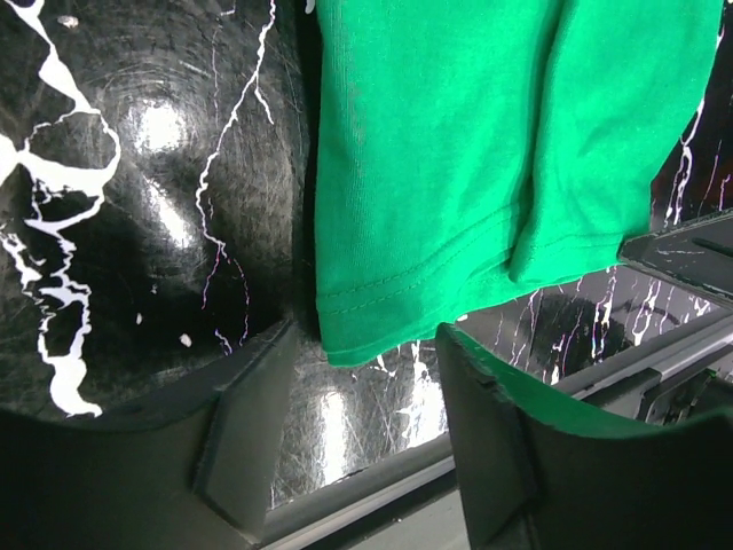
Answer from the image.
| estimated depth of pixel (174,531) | 0.069 metres |
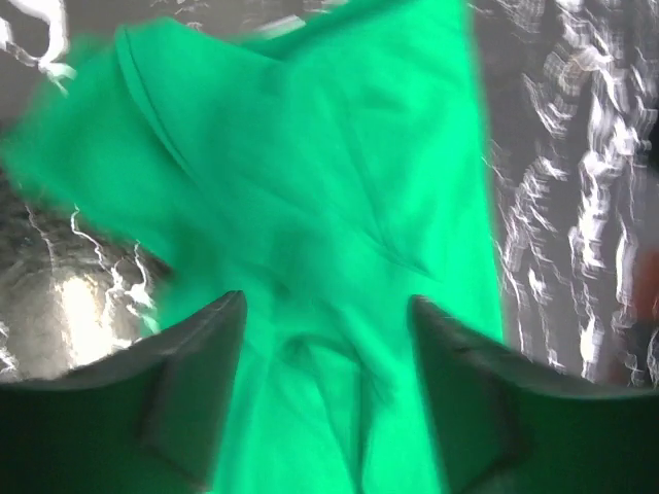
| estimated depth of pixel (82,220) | 0.183 metres |
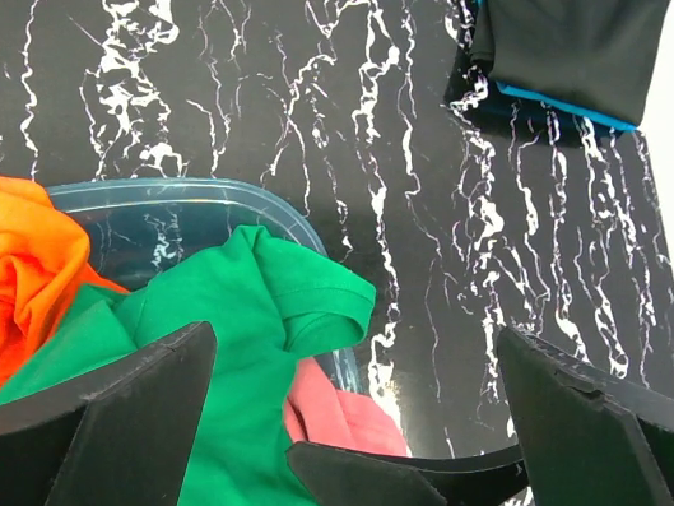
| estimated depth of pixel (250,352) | 0.291 metres |
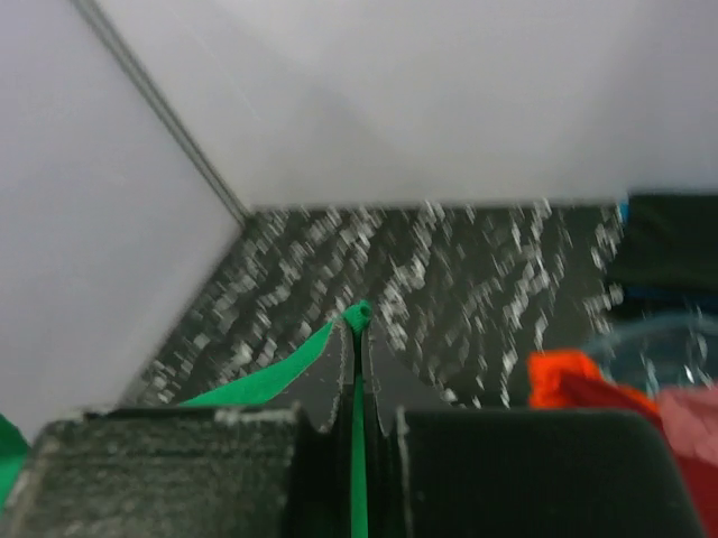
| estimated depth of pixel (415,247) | 0.838 metres |
